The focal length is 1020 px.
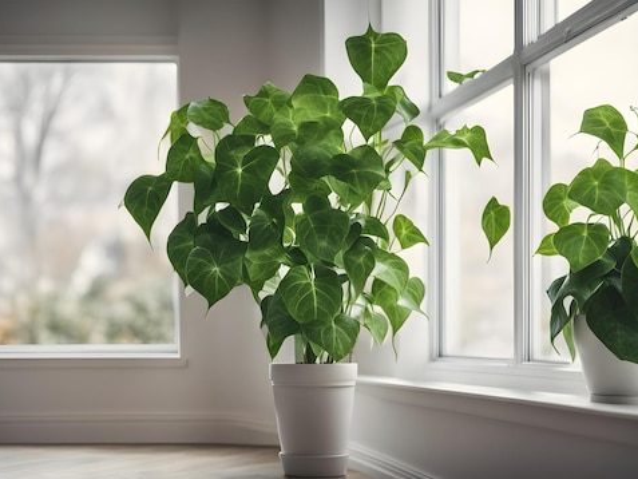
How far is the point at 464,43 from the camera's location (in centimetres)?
348

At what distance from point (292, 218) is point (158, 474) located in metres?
1.18

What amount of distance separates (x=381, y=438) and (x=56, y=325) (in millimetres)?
2161

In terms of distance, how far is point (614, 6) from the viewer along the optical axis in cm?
240

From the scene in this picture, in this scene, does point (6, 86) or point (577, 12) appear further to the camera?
point (6, 86)

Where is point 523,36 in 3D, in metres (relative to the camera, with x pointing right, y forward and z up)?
(0.58, 2.92, 0.58)

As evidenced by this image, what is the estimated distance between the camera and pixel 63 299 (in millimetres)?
5010

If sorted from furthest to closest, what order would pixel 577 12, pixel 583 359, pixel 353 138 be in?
pixel 353 138, pixel 577 12, pixel 583 359

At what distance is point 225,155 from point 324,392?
0.81 meters

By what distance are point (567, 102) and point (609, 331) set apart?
974 mm

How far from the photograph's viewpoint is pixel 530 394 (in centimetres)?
246

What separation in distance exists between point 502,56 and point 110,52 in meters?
2.42

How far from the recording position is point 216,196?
2.99 m

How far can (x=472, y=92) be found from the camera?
330 centimetres

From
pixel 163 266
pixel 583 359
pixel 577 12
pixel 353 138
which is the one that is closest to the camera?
pixel 583 359

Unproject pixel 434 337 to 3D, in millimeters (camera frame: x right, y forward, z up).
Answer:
(405, 3604, -347)

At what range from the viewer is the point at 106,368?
4.85 meters

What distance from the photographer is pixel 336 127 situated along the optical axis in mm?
3014

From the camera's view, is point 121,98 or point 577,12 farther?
point 121,98

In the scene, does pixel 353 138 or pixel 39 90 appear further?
pixel 39 90

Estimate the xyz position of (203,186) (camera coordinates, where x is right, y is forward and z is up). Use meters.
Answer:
(-0.34, 3.00, 0.16)

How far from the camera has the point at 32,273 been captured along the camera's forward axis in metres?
5.02

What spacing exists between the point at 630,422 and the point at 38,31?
392cm
